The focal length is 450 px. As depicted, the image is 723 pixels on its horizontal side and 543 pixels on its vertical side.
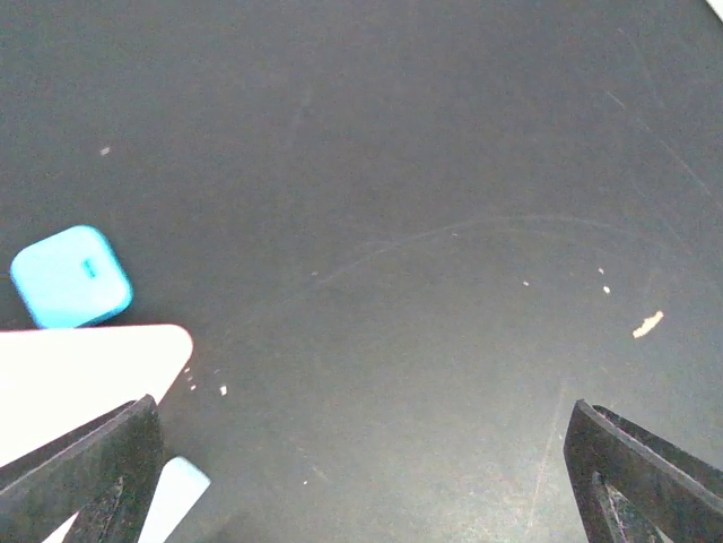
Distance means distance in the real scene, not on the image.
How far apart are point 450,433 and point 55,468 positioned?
0.991ft

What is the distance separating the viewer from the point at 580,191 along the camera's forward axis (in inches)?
16.43

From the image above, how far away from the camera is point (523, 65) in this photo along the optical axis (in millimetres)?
447

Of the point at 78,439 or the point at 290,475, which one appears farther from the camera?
the point at 290,475

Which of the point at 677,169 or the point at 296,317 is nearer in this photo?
the point at 296,317

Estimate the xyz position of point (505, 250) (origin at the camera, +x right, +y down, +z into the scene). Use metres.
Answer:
(0.124, -0.021, 0.384)

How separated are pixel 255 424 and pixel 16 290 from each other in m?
0.188

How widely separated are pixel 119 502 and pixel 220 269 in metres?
0.260

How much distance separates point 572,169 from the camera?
423mm

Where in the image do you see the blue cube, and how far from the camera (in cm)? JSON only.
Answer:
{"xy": [71, 275], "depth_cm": 29.3}

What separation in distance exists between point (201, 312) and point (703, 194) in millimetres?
494

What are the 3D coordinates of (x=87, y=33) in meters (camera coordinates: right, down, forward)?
(-0.227, -0.199, 0.361)

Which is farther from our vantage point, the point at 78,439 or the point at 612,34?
the point at 612,34

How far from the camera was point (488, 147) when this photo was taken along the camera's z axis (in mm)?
410

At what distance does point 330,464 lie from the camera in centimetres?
31.0

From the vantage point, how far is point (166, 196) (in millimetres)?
338

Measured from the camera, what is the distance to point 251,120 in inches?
14.54

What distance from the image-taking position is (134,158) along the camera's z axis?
34.1 centimetres
